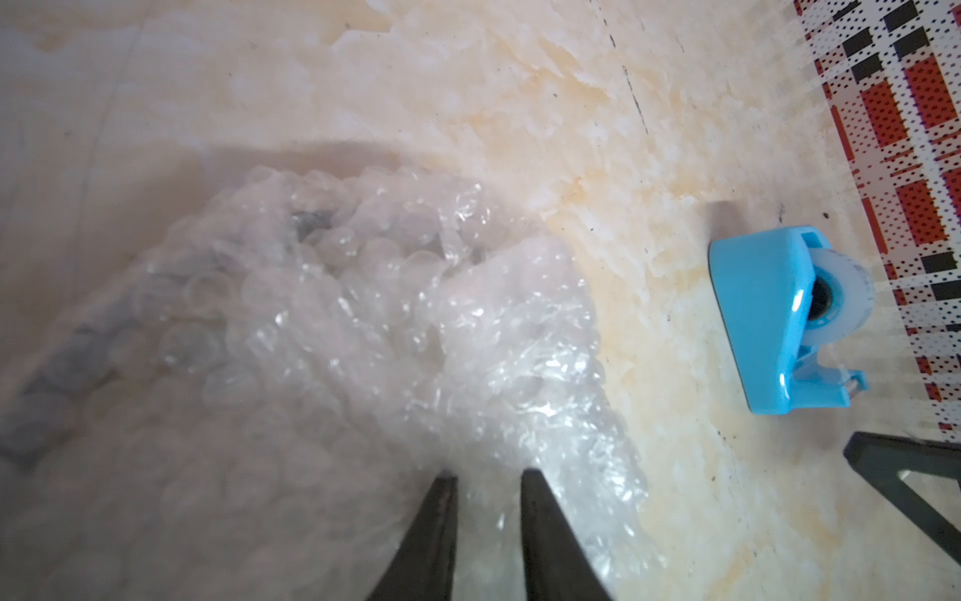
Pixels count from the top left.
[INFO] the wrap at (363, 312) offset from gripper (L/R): 3 centimeters to the left.
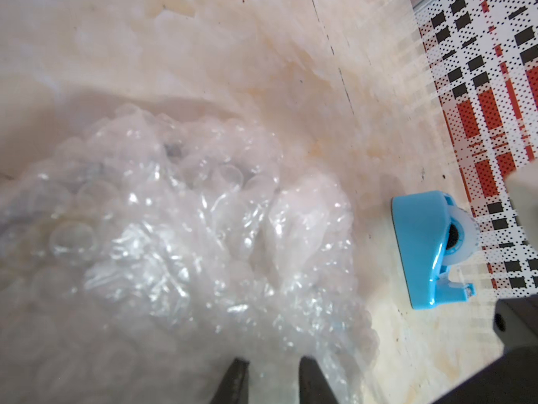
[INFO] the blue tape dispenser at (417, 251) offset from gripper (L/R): 13 centimeters to the right.
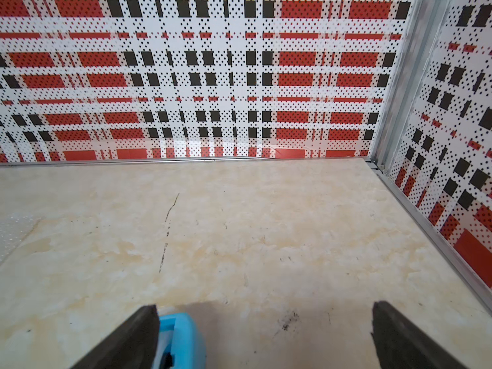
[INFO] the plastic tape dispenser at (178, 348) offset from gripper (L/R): 6 centimeters to the left.
